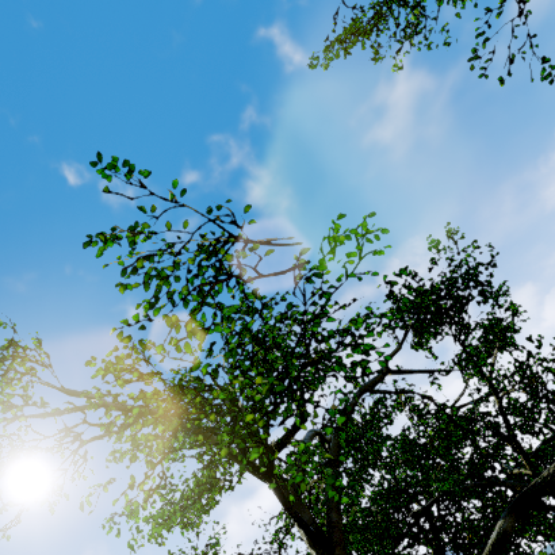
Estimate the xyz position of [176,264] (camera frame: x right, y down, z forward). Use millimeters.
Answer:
(-1235, -129, 5114)

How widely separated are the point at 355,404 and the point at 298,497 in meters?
2.31

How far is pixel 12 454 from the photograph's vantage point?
18.6ft

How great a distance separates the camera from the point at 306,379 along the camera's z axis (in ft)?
20.7

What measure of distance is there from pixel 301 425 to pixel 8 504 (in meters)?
4.65

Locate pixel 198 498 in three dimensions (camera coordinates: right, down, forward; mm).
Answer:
(-1908, 5321, 9826)

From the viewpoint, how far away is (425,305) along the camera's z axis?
11.8 meters

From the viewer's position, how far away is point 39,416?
752cm

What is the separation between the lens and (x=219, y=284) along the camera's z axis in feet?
16.9

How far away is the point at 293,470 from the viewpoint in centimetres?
492

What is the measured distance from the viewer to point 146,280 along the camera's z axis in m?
4.69

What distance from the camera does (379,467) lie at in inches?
837

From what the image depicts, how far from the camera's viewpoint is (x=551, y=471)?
5722 millimetres

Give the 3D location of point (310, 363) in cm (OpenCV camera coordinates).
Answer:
(42, 123, 606)
